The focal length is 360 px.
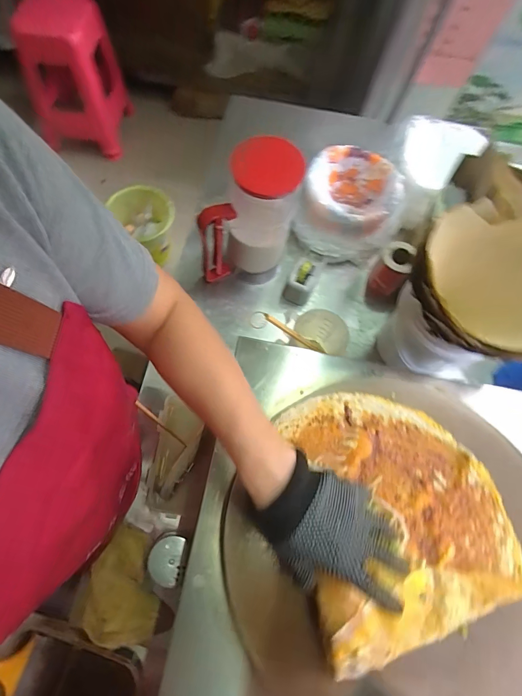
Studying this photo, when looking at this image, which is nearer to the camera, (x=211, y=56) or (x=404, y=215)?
(x=404, y=215)

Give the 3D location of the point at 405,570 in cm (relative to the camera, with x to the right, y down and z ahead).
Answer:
(13.5, 21.0, 34.0)

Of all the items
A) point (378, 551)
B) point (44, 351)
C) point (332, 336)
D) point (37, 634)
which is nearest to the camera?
point (44, 351)

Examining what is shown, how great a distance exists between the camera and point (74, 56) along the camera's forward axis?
1.583 metres

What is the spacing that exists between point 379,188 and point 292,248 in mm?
224

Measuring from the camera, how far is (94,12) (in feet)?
5.181

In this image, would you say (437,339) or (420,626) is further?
(437,339)

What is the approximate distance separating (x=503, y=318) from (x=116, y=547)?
70.4 cm

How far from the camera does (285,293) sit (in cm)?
76.6

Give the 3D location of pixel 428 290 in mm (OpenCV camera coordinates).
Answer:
(220, -74, 502)

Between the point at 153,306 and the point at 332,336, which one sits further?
the point at 332,336

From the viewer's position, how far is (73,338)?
24.2 cm

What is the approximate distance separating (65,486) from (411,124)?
946 millimetres

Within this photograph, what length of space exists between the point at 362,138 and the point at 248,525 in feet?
3.574

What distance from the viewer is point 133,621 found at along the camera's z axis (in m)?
0.484

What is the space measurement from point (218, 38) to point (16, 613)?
8.037ft

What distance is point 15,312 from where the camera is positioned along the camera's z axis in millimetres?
201

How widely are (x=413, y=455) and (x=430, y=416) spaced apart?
64 mm

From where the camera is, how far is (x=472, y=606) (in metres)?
0.385

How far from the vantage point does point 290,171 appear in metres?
0.549

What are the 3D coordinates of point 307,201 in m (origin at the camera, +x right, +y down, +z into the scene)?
(0.089, -0.294, 0.752)

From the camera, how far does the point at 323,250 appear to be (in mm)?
799

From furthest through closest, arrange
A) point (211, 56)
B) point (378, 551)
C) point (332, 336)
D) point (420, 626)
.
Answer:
point (211, 56) → point (332, 336) → point (420, 626) → point (378, 551)
